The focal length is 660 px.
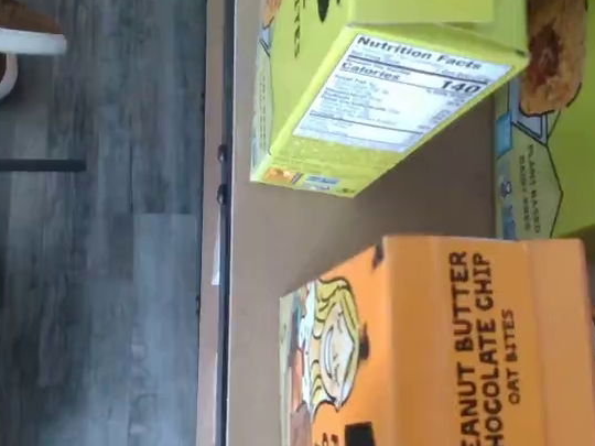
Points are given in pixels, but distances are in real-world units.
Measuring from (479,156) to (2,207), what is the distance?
845 mm

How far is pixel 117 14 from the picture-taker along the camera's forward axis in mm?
1075

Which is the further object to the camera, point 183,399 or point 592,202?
point 183,399

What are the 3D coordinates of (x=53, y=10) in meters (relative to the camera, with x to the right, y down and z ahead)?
(-0.379, -0.330, 1.063)

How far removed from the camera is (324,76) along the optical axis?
0.184m

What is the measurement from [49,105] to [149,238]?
253mm

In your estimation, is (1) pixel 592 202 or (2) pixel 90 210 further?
(2) pixel 90 210

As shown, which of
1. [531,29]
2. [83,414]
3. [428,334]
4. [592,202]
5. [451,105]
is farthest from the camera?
[83,414]

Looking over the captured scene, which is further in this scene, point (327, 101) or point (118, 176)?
point (118, 176)

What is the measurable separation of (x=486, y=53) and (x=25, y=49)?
83.4 cm

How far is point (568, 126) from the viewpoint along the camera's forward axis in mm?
257

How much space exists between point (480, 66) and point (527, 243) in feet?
0.155

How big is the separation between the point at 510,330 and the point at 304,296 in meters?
0.100

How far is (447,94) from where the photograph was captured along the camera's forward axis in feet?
0.609

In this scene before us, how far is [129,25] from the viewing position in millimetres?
1075

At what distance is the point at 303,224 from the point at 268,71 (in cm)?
7.1

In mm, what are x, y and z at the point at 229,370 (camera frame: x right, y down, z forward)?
(-28, 62, 279)

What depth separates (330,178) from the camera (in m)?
0.277

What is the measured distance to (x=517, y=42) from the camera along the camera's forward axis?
0.162 meters

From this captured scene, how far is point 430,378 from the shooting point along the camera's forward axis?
139 millimetres

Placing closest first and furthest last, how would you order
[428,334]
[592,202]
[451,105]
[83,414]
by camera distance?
[428,334] → [451,105] → [592,202] → [83,414]

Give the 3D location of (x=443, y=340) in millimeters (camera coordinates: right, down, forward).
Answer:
(32, 25, 142)

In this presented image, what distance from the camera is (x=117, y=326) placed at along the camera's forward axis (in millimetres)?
974
